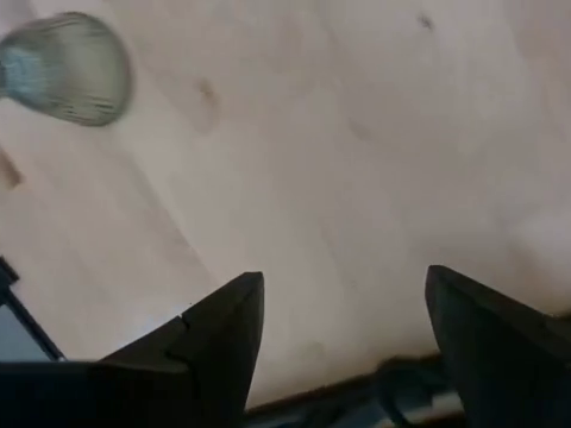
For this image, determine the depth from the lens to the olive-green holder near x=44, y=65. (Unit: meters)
~0.215 m
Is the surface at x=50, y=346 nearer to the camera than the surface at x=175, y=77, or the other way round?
The surface at x=175, y=77
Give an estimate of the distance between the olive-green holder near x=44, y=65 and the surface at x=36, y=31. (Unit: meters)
~0.028 m
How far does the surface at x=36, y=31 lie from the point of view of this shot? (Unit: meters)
~0.226 m
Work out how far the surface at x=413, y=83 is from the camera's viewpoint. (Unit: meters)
~0.202 m
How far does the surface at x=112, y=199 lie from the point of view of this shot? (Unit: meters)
~0.286 m
